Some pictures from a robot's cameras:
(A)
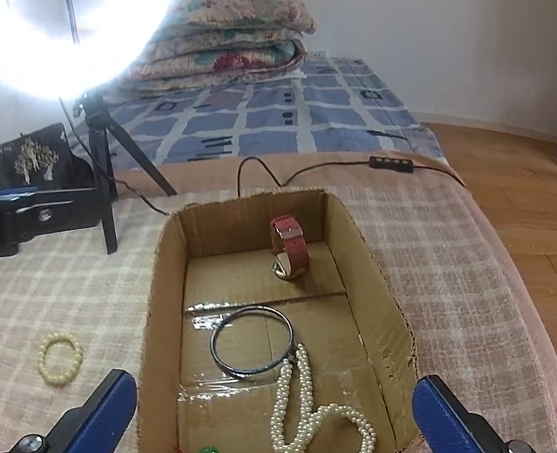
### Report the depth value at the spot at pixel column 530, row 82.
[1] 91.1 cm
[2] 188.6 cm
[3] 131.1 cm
3

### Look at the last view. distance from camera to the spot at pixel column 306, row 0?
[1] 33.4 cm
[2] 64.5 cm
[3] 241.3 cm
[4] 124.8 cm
4

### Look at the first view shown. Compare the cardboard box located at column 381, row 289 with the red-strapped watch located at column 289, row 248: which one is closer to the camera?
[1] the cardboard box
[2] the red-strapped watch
1

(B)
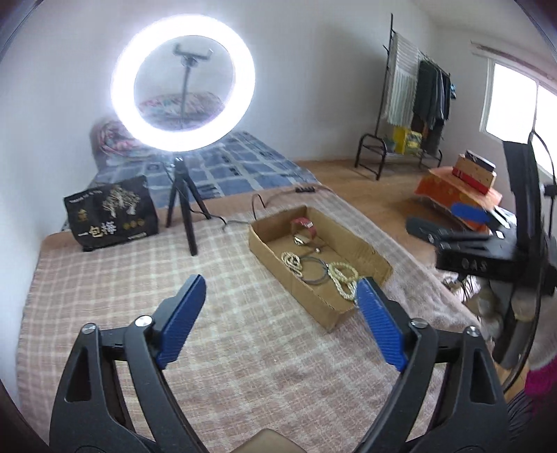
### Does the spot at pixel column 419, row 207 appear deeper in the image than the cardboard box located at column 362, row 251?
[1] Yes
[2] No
1

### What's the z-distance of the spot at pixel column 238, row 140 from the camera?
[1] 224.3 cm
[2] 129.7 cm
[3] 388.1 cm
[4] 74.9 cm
2

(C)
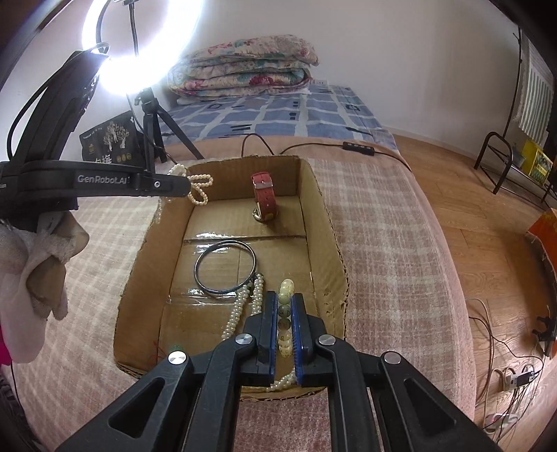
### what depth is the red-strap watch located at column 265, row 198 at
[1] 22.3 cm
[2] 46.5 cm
1

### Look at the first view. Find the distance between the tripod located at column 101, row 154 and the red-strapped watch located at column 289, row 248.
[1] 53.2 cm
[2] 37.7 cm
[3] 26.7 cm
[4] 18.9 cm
3

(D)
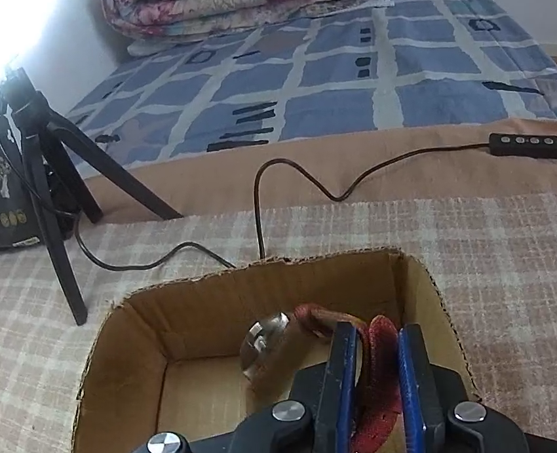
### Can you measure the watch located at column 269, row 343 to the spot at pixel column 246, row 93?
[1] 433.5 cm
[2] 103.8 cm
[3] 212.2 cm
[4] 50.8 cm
4

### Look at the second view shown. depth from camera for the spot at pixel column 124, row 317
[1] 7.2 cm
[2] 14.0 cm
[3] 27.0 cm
3

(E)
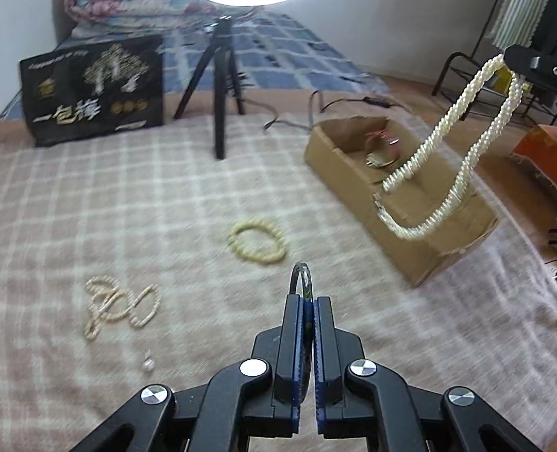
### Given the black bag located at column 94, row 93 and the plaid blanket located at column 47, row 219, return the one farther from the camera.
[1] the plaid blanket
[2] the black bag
2

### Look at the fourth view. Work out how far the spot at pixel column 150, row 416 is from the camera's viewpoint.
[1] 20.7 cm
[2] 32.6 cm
1

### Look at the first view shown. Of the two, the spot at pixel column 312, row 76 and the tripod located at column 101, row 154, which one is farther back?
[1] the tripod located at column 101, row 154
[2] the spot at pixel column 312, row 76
2

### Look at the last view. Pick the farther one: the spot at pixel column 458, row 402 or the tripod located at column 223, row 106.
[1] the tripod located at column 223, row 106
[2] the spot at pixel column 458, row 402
1

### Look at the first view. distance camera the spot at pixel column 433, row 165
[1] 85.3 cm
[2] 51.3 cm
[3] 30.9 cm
2

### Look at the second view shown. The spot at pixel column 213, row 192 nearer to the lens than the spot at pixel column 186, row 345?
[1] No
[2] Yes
1

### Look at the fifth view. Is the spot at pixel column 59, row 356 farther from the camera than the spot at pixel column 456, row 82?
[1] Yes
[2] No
2

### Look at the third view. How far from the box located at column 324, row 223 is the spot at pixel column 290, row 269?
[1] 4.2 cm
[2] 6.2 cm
2

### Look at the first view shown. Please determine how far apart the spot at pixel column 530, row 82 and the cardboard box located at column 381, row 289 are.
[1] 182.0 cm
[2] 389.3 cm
1

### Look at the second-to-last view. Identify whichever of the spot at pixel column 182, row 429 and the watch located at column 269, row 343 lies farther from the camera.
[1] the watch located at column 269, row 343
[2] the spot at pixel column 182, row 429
2

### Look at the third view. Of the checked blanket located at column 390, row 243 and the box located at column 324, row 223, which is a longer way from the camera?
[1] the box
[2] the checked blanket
2

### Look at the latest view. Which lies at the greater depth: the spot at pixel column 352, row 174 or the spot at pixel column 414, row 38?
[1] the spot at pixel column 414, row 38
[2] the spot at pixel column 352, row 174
1

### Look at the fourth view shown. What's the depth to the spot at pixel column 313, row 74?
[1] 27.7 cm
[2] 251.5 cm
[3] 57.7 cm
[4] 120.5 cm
3

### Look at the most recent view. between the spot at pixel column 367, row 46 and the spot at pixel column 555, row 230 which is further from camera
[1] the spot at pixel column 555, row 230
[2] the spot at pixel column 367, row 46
2

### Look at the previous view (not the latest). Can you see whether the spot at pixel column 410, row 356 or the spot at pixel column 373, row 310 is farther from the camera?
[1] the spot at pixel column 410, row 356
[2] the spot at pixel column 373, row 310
2

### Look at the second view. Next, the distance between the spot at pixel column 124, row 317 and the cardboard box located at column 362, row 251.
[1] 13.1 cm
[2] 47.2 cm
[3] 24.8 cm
2

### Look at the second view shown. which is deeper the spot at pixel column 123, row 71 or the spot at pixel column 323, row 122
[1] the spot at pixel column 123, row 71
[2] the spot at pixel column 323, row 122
2

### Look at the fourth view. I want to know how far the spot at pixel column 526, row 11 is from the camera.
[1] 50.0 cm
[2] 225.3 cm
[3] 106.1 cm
3

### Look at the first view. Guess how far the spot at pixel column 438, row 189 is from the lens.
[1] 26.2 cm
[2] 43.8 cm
2

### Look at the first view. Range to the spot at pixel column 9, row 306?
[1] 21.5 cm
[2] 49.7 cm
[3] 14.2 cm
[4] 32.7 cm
4

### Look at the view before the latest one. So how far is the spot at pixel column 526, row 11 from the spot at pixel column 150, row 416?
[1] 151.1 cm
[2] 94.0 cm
1

